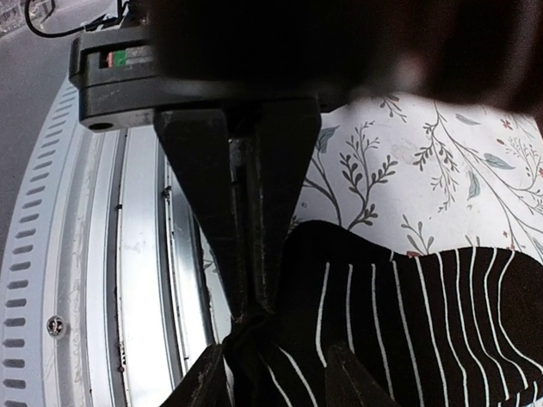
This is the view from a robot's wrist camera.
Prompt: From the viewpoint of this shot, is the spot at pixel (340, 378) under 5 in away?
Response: Yes.

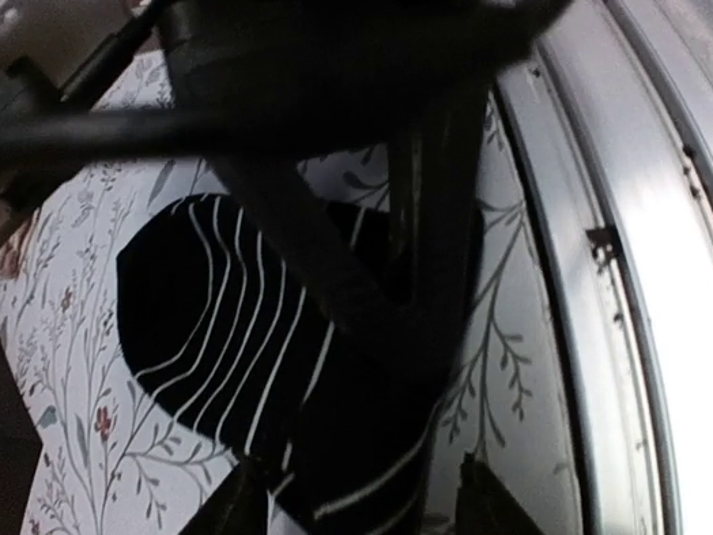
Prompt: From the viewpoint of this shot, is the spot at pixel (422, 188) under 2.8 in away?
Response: No.

